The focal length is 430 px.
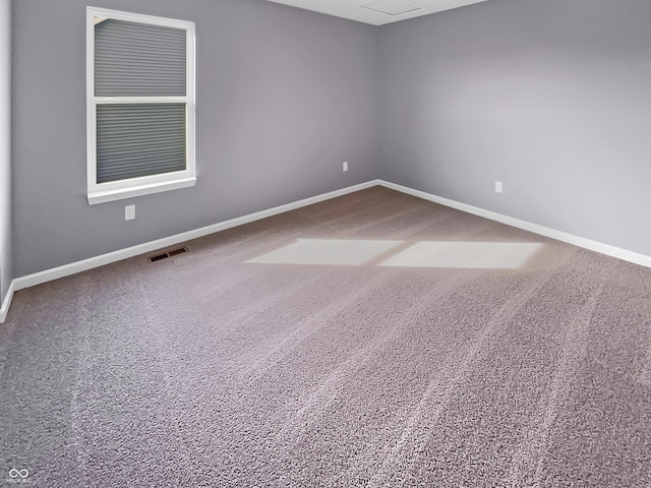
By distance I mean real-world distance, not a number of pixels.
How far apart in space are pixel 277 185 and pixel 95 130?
1.99 metres

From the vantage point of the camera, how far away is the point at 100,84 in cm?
330

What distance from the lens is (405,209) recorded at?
5098 mm

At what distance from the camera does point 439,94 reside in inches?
199

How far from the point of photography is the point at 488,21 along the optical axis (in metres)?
4.37

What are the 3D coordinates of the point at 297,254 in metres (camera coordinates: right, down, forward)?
(-0.25, 0.09, 3.77)

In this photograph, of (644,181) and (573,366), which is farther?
(644,181)

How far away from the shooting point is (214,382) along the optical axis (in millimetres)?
2072

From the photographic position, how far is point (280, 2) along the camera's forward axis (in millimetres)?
4305

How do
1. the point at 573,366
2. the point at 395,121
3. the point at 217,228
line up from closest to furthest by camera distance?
1. the point at 573,366
2. the point at 217,228
3. the point at 395,121

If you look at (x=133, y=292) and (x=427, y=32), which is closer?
(x=133, y=292)

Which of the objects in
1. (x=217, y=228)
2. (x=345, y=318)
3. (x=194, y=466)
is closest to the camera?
(x=194, y=466)

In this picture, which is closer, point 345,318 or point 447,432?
point 447,432

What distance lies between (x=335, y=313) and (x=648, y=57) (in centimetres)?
306

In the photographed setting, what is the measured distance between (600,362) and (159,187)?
3434 mm

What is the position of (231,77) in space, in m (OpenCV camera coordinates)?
(-0.91, -1.60, 4.11)

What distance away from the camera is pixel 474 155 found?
15.8ft

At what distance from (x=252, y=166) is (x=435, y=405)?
326 centimetres

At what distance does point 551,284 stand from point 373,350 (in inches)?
65.2

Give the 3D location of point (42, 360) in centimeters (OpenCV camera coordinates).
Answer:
(-148, 61, 222)

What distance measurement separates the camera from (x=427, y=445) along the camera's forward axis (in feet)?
5.57

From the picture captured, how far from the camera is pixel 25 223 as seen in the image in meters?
3.00

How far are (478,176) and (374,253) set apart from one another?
72.5 inches
